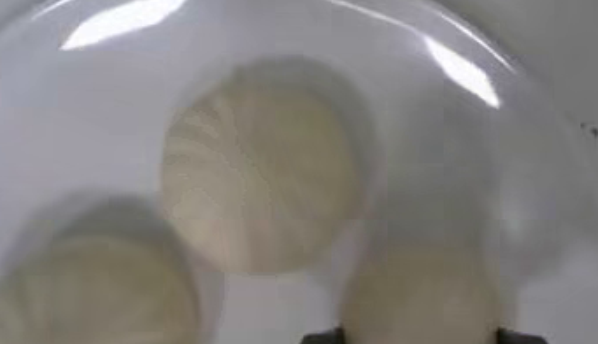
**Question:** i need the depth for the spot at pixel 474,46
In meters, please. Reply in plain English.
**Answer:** From the viewpoint of this photo, the spot at pixel 474,46 is 0.245 meters away.

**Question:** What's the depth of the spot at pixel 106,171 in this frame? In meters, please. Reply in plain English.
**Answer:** Along the camera's viewing axis, the spot at pixel 106,171 is 0.260 meters out.

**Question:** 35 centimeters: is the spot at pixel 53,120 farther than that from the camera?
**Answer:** no

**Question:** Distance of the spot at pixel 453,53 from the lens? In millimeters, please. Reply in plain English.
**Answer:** The distance between the lens and the spot at pixel 453,53 is 247 millimeters.

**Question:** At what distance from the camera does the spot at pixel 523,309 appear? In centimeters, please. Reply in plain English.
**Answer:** The distance from the camera to the spot at pixel 523,309 is 24.8 centimeters.

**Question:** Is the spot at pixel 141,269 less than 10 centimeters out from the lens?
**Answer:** no

